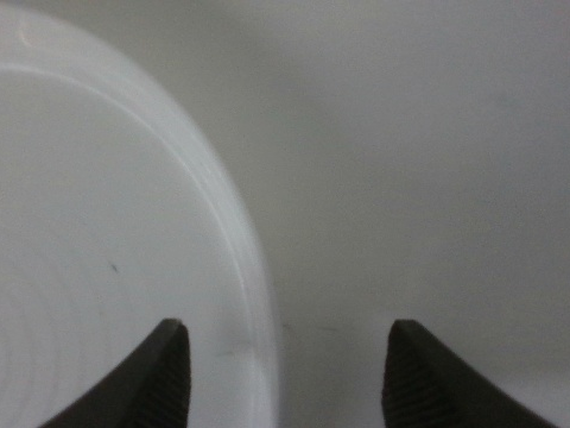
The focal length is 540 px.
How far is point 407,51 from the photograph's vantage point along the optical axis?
0.450 ft

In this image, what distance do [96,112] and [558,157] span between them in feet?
0.394

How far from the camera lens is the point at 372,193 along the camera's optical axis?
0.443 ft

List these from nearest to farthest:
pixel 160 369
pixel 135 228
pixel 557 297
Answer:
pixel 160 369
pixel 557 297
pixel 135 228

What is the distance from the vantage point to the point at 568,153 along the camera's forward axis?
12.8 cm

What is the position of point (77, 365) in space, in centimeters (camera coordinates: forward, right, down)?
(14.5, -5.7, 4.2)

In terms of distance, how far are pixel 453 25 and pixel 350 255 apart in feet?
0.204

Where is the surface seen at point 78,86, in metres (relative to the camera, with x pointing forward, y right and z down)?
(0.153, -0.059, -0.037)

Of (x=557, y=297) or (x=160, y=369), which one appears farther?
(x=557, y=297)

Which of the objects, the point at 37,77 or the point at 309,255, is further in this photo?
the point at 37,77

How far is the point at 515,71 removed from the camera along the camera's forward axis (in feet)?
0.433

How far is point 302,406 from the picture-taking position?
0.133 m

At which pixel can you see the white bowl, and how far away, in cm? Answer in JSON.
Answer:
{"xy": [45, 238], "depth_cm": 15.1}

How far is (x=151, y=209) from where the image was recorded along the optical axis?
14.5cm

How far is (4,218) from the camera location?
15.4cm

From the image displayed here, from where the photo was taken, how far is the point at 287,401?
13.4 cm

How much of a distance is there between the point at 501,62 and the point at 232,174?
72mm

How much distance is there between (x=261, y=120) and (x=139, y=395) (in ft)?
0.269
